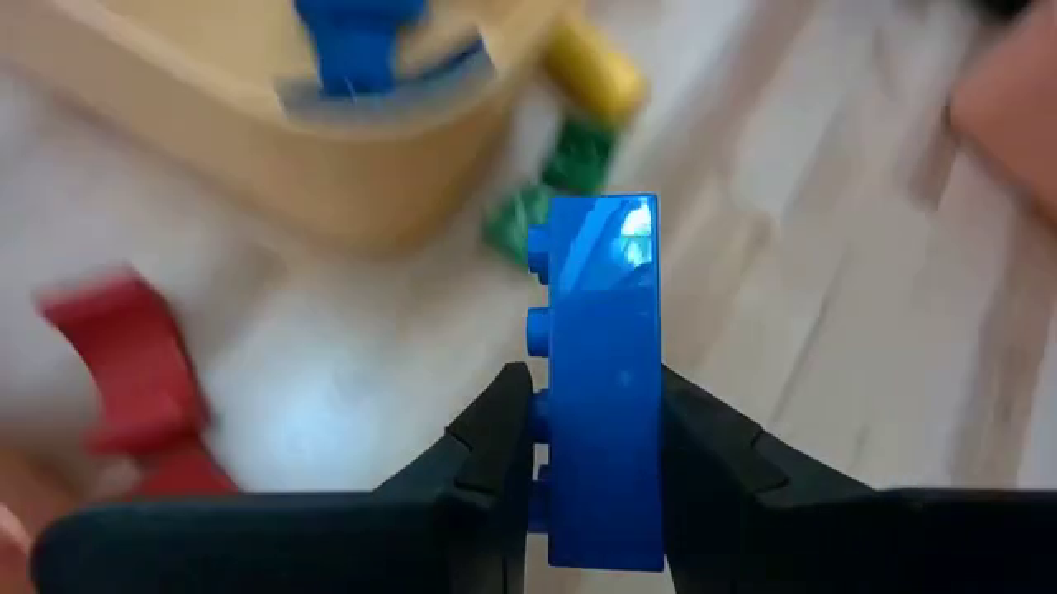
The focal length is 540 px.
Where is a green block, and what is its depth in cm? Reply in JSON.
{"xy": [578, 164], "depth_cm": 26.7}
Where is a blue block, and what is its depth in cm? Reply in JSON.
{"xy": [592, 253], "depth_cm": 9.9}
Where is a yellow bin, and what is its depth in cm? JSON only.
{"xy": [174, 65], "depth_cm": 12.5}
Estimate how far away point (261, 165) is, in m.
0.17
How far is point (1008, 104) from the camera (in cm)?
32.3
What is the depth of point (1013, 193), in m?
0.35
